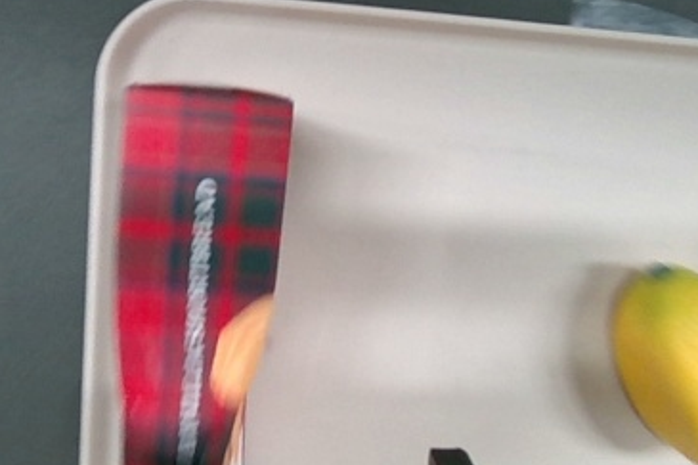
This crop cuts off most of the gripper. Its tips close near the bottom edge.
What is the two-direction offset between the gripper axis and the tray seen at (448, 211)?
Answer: 8.8 cm right, 3.2 cm up
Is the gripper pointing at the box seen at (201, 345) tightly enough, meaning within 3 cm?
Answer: Yes
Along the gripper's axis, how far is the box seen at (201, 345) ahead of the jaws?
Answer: About 2.4 cm
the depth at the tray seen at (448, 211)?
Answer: About 29.7 cm
